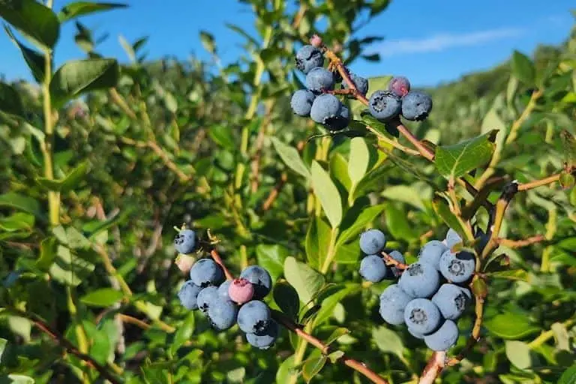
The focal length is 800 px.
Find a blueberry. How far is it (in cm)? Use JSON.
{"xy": [422, 316], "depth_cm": 31.9}
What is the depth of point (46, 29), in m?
0.417
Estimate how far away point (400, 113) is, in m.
0.344
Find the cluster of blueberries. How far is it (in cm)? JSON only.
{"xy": [340, 111], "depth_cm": 35.1}
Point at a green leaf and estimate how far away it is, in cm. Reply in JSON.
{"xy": [82, 78], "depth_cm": 41.2}
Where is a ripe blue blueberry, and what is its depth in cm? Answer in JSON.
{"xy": [394, 304], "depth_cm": 33.2}
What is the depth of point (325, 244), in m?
0.447
